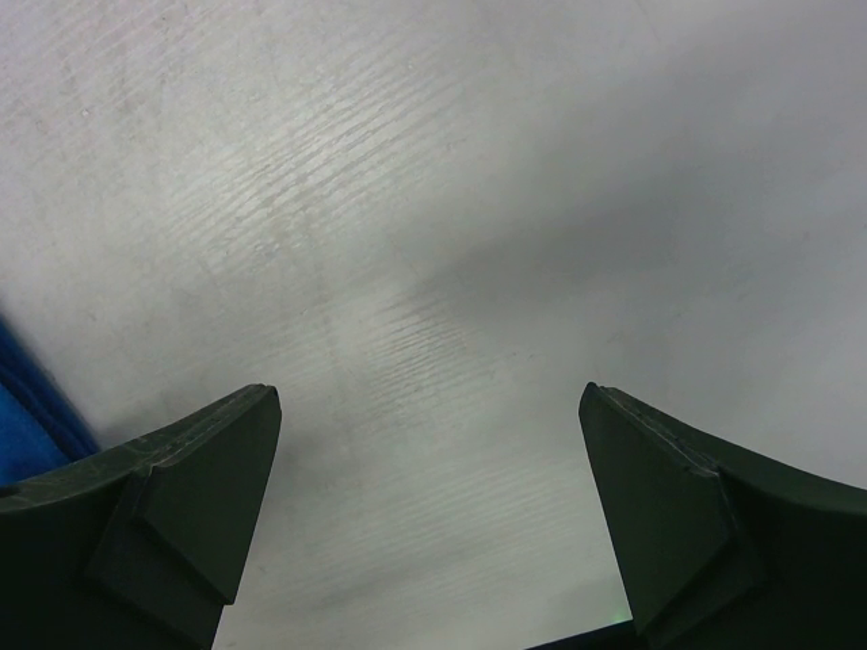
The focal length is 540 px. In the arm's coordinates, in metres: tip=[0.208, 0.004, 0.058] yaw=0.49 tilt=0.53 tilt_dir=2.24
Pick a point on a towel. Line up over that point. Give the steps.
Towel: pixel (23, 420)
Where the gripper would land: (439, 318)
Offset right in the image ≈ -0.181 m
Offset up in the image ≈ -0.051 m
Image right, in the arm's axes = (cos(yaw), sin(yaw)) = (cos(0.49), sin(0.49)) = (0.882, 0.471)
Image up, in the arm's axes = (-sin(yaw), cos(yaw)) = (-0.471, 0.882)
Move = offset right × image right + offset up × image up = -0.181 × (0.882, 0.471) + (-0.051) × (-0.471, 0.882) = (-0.136, -0.130) m
New position = tip + move = (0.208, 0.004) + (-0.136, -0.130) = (0.072, -0.126) m
Distance to move = √((-0.136)² + (-0.130)²) = 0.188 m
Lined up before the move (within 0.02 m)? 0.188 ≥ 0.02, so no
